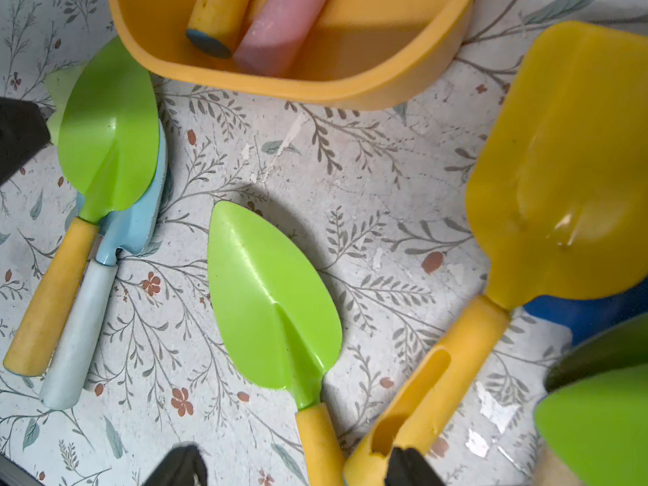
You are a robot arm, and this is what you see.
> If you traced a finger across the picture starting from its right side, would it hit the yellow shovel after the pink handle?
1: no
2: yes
1
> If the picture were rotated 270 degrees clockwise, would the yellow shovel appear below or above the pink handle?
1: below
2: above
2
